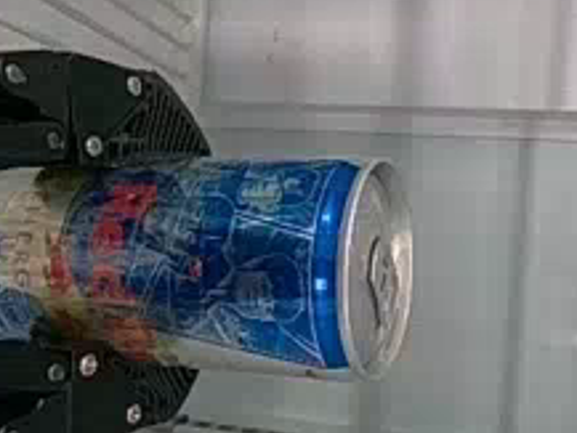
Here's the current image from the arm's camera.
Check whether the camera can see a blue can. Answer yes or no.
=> Yes.
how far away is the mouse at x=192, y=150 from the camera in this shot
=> I don't see any mouse in this image.
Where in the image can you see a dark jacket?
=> This photo doesn't show any dark jacket.
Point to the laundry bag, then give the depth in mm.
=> I can't tell, because I don't see any laundry bag.
